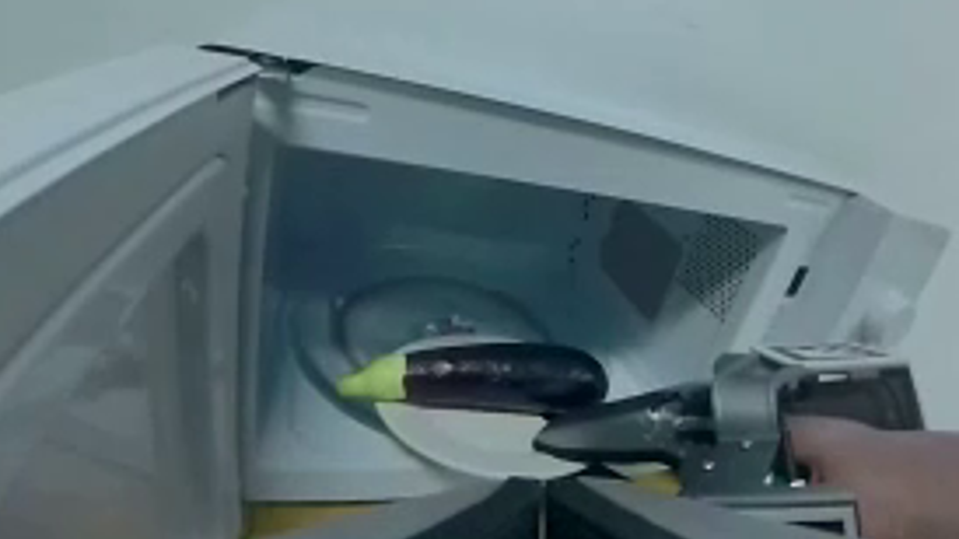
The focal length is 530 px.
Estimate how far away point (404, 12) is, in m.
0.534
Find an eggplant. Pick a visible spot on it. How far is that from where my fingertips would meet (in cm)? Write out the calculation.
Where the fingertips would meet: at (580, 471), depth: about 11.0 cm
Eggplant: at (495, 376), depth: about 31.0 cm
Forward = object depth - fingertip depth = 31.0 - 11.0 = 20.0 cm
Right of the fingertips: about -3.7 cm
Down from the fingertips: about 3.6 cm
Distance = sqrt(forward^2 + right^2 + down^2) = sqrt(20.0^2 + (-3.7)^2 + 3.6^2) = 20.7 cm
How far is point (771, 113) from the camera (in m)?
0.599
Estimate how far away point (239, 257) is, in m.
0.179
